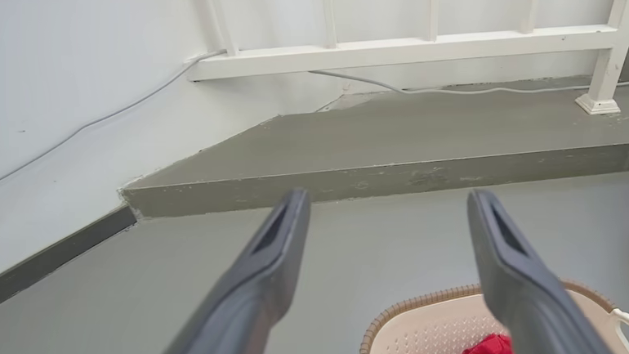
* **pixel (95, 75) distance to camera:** 70.5 cm
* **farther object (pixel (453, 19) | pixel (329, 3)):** Pixel (453, 19)
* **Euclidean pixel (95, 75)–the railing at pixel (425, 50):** 57.9 cm
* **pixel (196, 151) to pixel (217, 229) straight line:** 18.8 cm
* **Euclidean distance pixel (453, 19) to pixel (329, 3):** 41.3 cm
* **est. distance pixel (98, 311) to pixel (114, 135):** 30.3 cm
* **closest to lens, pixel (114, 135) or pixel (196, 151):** Pixel (114, 135)
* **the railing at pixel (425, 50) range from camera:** 75.6 cm
